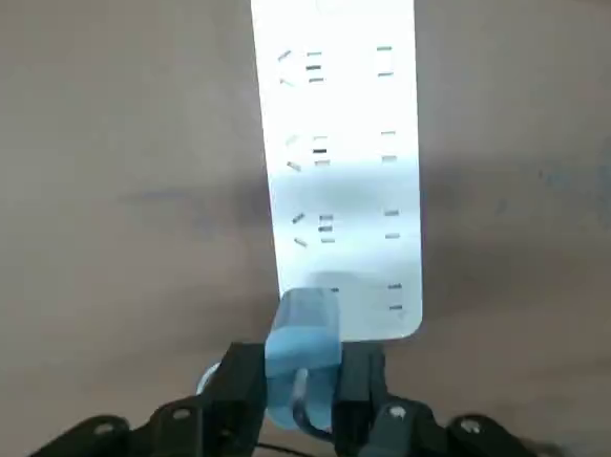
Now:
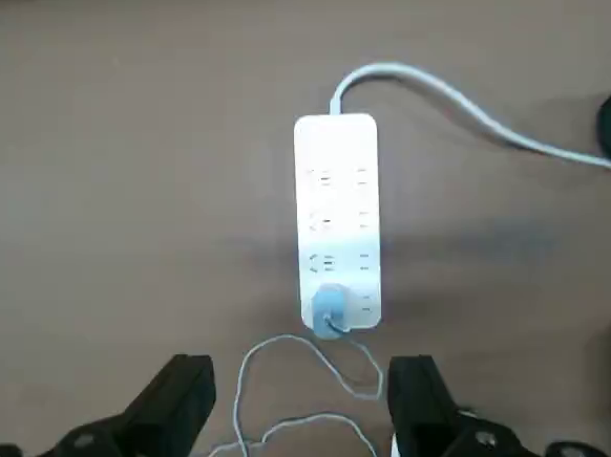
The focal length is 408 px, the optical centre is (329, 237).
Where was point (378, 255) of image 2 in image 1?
[417, 208]
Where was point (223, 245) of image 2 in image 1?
[137, 203]
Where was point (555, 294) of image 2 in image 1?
out of view
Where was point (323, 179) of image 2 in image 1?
[312, 69]
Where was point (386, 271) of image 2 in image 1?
[429, 239]
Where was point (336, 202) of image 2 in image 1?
[337, 115]
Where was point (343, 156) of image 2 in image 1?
[349, 22]
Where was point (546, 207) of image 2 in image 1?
out of view
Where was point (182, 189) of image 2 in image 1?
[50, 101]
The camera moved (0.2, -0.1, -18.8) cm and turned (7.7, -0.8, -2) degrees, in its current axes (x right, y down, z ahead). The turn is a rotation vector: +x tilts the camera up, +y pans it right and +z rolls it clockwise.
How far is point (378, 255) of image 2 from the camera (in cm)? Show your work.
Same point in image 1: (417, 208)
Lens distortion: small
Corrected for the turn = (417, 208) rotated by (-7.7, 0.8, 2) degrees = (423, 266)
Disparity in x = 423 - 378 = 45 px
Pixels from centre = 423 - 329 = 94 px
Depth = (focal length · move right - pixels from centre · move ahead) / disparity = (408 · 0.2 - 94 · (-18.8)) / 45 = (81.6 - (-1767.2)) / 45 = 1848.8 / 45 = 41.1 cm
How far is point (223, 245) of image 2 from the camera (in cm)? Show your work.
Same point in image 1: (137, 203)
Lens distortion: small
Corrected for the turn = (137, 203) rotated by (-7.7, 0.8, 2) degrees = (145, 251)
Disparity in x = 145 - 223 = -78 px
Pixels from centre = 145 - 329 = -184 px
Depth = (focal length · move right - pixels from centre · move ahead) / disparity = (408 · 0.2 - (-184) · (-18.8)) / (-78) = (81.6 - 3459.2) / (-78) = -3377.6 / (-78) = 43.3 cm
